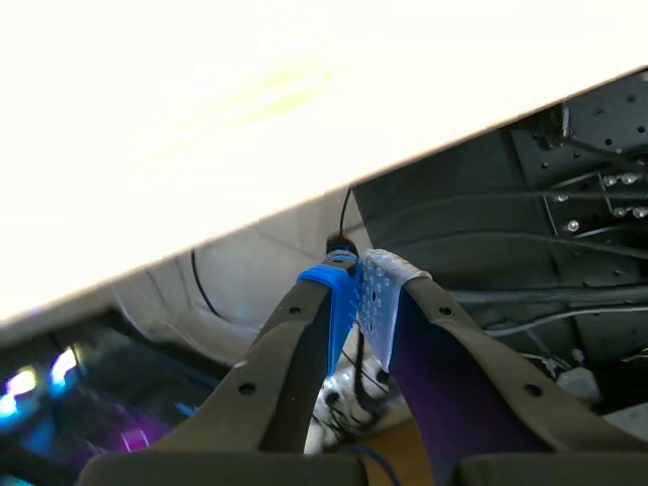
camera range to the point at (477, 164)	39 centimeters.
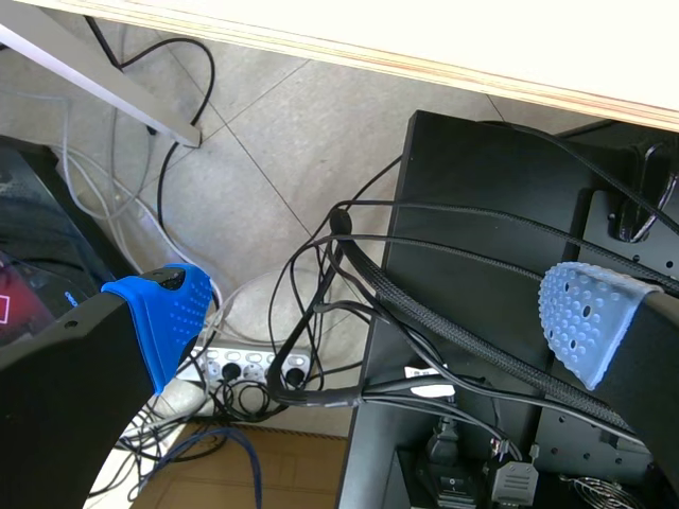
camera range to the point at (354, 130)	84 centimeters.
